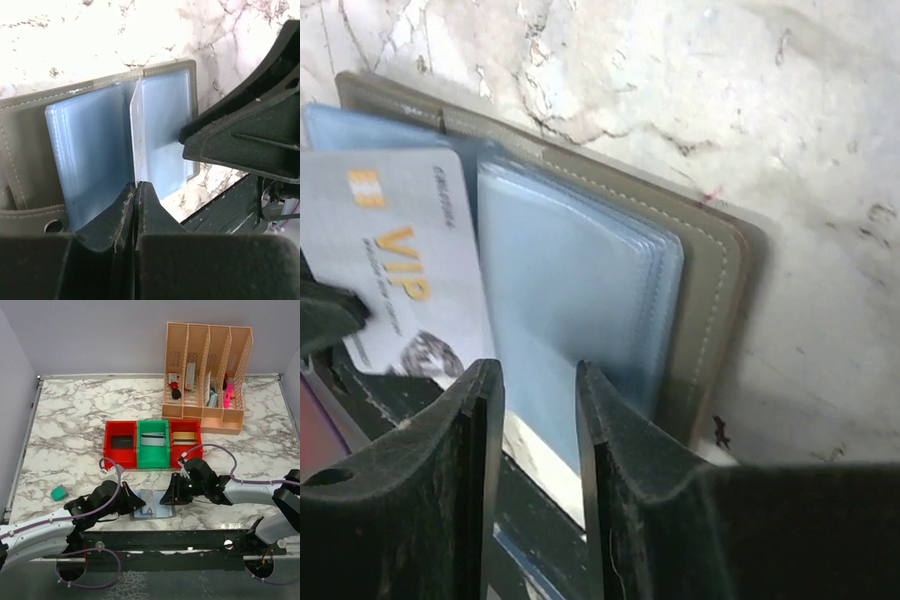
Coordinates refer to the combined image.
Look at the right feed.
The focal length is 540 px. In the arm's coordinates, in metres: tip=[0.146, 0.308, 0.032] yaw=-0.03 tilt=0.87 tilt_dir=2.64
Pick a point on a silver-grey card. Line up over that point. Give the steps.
Silver-grey card: pixel (386, 269)
Spot straight below the gripper: (562, 358)
Error right in the image ≈ -0.052 m
Error up in the image ≈ 0.018 m
Image right, in the arm's axes = (cos(yaw), sin(yaw)) = (cos(-0.03), sin(-0.03)) = (1.000, -0.030)
Image up, in the arm's axes = (-sin(yaw), cos(yaw)) = (0.030, 1.000)
Move = error right × image right + error up × image up = -0.052 × (1.000, -0.030) + 0.018 × (0.030, 1.000) = (-0.051, 0.020) m
Target = tip + move = (0.146, 0.308) + (-0.051, 0.020) = (0.095, 0.328) m
Length of the move = √((-0.051)² + 0.020²) = 0.055 m
Already lined up (within 0.02 m)? 0.055 ≥ 0.02, so no
